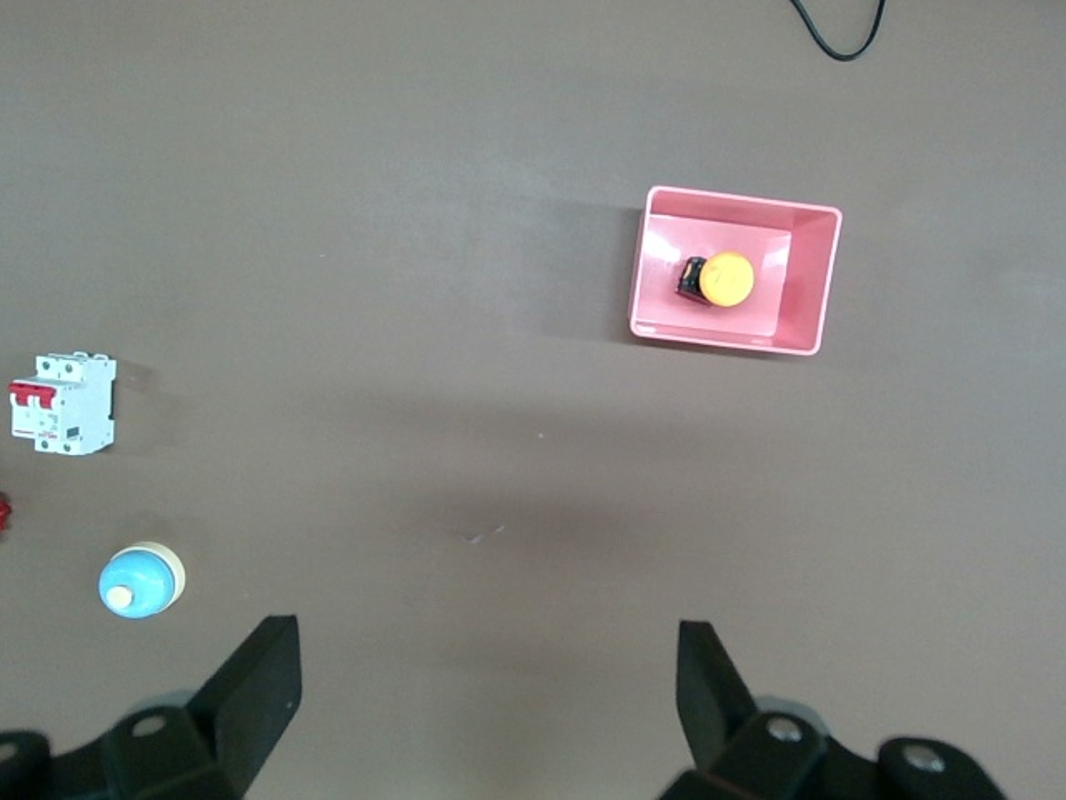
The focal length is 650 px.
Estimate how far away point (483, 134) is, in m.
0.520
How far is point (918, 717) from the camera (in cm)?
60.5
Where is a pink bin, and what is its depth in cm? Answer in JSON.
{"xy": [787, 240], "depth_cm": 53.7}
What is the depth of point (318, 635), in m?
0.581
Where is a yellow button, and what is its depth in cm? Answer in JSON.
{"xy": [727, 275], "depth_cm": 46.2}
